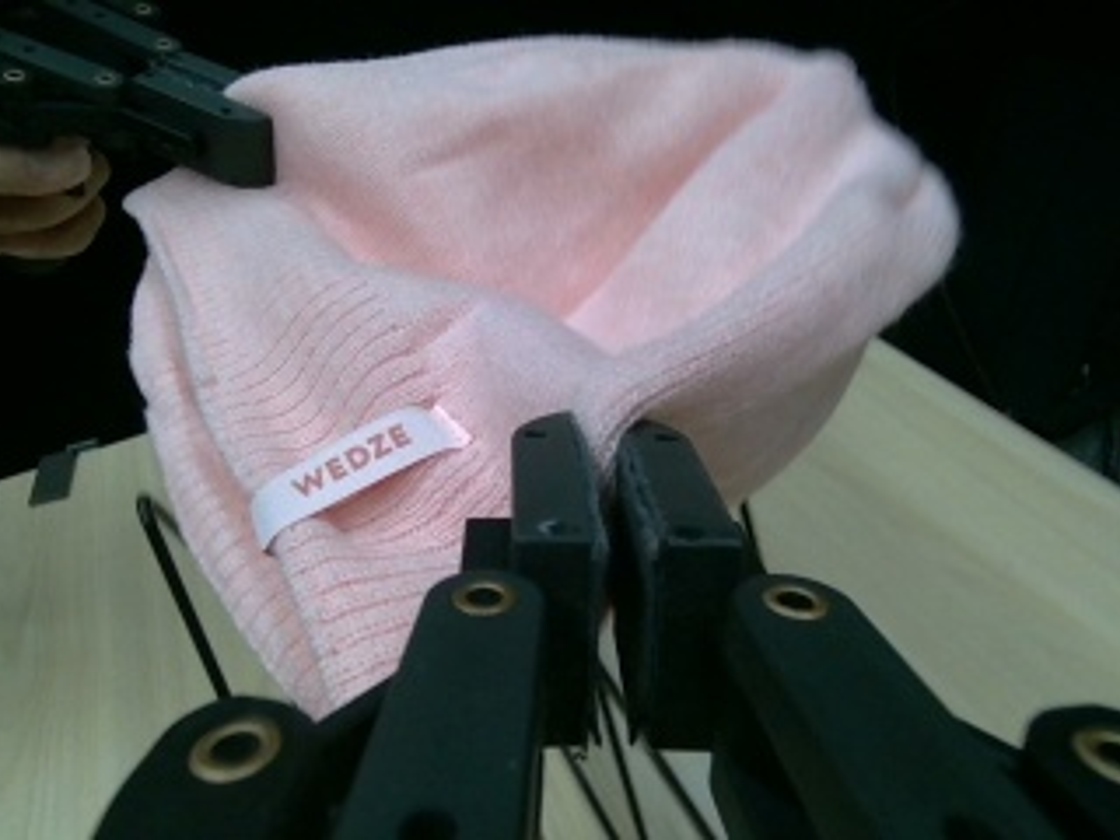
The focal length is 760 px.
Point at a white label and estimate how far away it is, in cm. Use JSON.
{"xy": [362, 474], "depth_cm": 14.1}
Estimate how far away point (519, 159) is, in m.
0.19
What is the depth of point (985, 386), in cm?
127.1
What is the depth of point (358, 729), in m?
0.06
